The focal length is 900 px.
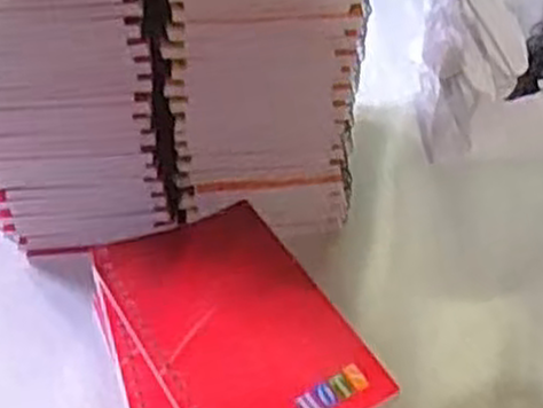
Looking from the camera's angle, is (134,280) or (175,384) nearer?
(175,384)

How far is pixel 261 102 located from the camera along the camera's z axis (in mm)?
449

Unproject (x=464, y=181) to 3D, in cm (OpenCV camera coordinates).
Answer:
(11.8, -1.4, 54.2)

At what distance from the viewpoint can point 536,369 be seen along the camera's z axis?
44.6 centimetres

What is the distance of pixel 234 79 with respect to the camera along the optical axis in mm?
435

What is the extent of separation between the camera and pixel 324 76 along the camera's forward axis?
43.5cm

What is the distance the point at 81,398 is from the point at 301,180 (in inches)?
6.20

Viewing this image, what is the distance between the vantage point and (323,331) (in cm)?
39.3

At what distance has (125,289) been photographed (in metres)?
0.411

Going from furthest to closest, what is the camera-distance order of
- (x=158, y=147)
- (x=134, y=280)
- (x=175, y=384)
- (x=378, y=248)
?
(x=378, y=248) > (x=158, y=147) > (x=134, y=280) > (x=175, y=384)

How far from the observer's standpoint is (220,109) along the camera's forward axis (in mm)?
451

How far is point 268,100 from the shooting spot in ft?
1.470

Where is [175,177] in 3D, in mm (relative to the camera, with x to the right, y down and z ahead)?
(-51, -15, 486)

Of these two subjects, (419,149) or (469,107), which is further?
(419,149)

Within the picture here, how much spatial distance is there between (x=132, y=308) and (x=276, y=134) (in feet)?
0.396

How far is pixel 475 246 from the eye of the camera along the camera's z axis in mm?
511

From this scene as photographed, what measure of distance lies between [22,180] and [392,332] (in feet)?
0.676

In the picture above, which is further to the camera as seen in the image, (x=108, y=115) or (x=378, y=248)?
(x=378, y=248)

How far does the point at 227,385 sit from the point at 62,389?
11.5 cm

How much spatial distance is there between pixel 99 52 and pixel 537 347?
262 millimetres

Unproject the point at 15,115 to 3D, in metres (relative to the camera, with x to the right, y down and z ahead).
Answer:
(-0.122, -0.043, 0.442)

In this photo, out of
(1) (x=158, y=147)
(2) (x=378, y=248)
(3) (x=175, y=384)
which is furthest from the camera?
(2) (x=378, y=248)
